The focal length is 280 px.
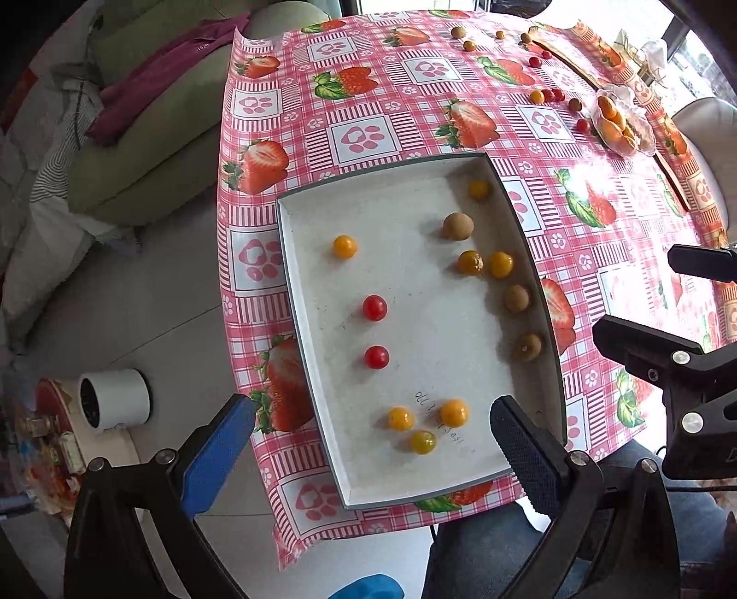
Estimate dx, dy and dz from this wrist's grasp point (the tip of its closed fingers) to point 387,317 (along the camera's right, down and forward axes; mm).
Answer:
(14, -32, 120)

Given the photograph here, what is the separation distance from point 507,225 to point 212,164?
88.3cm

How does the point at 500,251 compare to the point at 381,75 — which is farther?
the point at 381,75

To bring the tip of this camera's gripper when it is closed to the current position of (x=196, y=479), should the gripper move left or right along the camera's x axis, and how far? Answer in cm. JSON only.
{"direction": "left", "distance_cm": 5.1}

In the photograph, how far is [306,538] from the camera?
8.40 inches

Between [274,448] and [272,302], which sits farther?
[272,302]

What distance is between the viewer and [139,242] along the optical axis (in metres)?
0.935

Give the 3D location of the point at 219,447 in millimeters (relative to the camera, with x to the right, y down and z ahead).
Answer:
(-51, 45, 78)

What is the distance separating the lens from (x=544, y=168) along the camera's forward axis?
0.847 feet

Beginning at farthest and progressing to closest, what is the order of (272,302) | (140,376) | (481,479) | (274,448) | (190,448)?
(140,376) > (272,302) > (274,448) > (481,479) > (190,448)

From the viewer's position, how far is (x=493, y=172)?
227mm

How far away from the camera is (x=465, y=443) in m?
0.232

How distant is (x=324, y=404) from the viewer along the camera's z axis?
0.807 ft

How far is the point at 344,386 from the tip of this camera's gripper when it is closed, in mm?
123

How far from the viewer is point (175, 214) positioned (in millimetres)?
935

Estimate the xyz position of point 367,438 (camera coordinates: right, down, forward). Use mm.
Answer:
(-3, 112, 241)

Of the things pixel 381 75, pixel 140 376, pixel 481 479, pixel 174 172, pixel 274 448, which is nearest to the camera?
pixel 481 479

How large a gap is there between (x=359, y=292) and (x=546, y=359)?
0.182 meters

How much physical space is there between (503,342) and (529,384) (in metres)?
0.050

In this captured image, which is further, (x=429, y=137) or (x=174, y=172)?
(x=174, y=172)

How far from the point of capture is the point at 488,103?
0.274 metres

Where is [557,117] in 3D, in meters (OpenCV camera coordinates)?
(0.264, -0.280, 0.265)

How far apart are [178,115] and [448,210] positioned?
78.4 centimetres

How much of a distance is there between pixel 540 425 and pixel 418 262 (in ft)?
0.656

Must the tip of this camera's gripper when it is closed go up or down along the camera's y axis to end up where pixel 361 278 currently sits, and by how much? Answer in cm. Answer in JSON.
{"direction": "up", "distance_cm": 6.8}

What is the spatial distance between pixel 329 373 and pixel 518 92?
44.7 cm

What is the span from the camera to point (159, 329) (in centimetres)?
88.7
